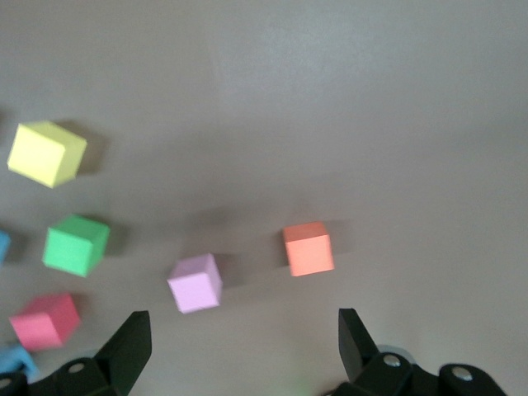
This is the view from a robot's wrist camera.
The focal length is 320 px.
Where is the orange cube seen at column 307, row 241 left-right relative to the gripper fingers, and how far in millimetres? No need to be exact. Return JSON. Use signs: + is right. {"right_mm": 75}
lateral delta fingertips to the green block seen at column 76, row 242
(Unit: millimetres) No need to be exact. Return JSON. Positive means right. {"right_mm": -262}
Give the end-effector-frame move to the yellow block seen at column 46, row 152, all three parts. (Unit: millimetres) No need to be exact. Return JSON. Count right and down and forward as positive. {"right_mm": -278, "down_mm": -92, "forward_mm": 271}
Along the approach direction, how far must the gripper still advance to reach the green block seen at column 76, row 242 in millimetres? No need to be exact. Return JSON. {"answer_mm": 298}
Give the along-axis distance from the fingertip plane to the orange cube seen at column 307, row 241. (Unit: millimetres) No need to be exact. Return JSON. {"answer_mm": 310}
